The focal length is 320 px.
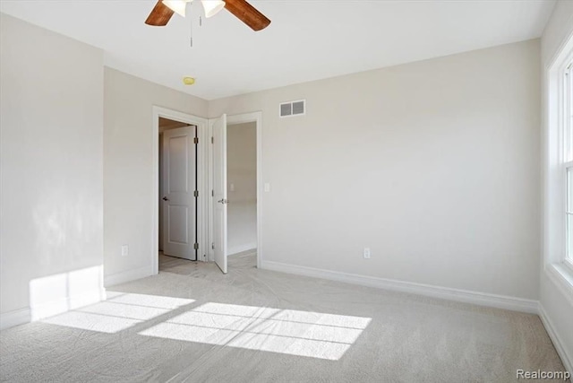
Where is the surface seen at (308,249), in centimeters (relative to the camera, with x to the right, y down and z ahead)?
(28, 74, 410)

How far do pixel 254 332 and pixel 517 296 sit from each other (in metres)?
2.39

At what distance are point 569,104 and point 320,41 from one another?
6.61ft

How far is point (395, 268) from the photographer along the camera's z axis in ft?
11.6

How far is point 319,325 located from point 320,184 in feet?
5.96

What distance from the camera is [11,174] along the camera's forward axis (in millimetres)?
2572

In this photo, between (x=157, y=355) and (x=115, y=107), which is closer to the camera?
(x=157, y=355)

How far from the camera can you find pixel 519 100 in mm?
2920

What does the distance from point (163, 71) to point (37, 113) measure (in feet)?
4.69

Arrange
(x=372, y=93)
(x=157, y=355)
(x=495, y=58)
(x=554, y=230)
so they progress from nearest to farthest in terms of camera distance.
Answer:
(x=157, y=355)
(x=554, y=230)
(x=495, y=58)
(x=372, y=93)

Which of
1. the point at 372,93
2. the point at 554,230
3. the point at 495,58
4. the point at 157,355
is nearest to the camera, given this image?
the point at 157,355

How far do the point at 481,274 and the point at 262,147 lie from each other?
9.65 feet

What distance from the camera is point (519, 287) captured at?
2.92 meters

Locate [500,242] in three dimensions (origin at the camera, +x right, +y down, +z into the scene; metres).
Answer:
(2.00, 0.48, 3.00)

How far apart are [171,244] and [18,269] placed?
8.83 ft

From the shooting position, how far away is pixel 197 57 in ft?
11.0

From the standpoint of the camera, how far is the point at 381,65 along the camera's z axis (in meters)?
3.51

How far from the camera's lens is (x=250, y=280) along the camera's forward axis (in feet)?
12.8

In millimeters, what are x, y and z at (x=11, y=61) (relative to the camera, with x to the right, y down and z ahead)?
(-2217, -1045, 2586)

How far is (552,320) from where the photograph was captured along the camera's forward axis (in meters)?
2.39

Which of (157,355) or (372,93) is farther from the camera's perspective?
(372,93)

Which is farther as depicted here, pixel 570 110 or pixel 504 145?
pixel 504 145

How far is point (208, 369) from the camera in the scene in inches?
78.5
